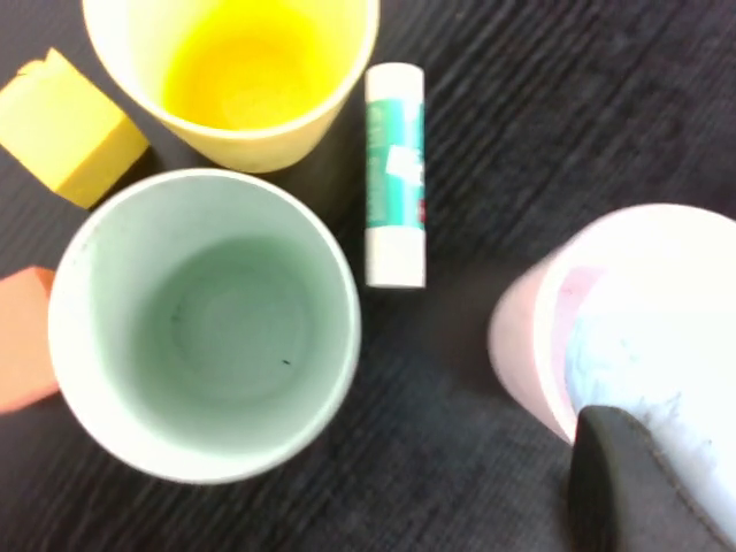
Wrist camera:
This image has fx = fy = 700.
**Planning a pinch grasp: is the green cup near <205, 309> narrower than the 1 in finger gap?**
no

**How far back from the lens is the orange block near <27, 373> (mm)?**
217 mm

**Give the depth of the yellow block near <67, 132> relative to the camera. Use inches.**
9 in

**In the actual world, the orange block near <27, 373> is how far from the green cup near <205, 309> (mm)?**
58 mm

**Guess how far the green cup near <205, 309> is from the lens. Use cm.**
24 cm

